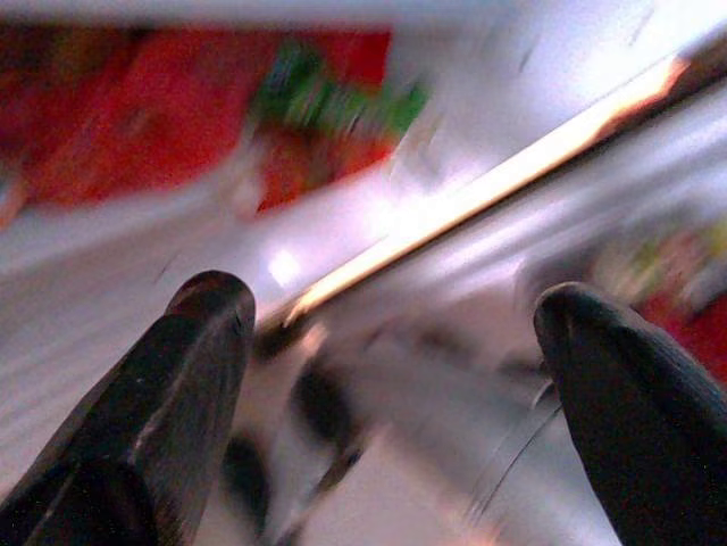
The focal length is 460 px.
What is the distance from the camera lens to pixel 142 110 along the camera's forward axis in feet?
0.909

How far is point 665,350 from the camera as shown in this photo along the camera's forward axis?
2.75 inches

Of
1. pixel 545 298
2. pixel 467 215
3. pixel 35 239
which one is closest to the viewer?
pixel 545 298

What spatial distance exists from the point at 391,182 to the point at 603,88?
0.246 m

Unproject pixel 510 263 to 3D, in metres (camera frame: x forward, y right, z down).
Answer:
(0.544, 0.169, -0.011)

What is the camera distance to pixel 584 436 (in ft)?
0.280

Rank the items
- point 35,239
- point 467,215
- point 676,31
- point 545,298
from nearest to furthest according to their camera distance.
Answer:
point 545,298 < point 35,239 < point 676,31 < point 467,215

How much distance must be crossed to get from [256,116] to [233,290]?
27.6 centimetres

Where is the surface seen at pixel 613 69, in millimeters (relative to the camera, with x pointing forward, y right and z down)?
(401, 216, -177)

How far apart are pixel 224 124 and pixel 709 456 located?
310 mm

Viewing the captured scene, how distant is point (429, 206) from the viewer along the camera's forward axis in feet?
1.855

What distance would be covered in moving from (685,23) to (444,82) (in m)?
0.201

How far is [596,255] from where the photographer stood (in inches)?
18.35

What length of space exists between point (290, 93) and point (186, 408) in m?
0.315

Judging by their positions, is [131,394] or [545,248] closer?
[131,394]

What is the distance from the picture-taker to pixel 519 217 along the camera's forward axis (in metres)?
0.521

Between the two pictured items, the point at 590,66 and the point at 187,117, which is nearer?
the point at 187,117

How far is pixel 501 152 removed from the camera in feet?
1.597

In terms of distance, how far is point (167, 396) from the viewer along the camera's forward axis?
0.201 ft

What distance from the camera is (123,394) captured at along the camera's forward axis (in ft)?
0.199

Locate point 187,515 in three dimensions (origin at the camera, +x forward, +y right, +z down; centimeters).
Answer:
(6.9, -2.7, 3.6)

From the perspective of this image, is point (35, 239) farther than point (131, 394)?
Yes

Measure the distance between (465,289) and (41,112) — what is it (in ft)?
1.546
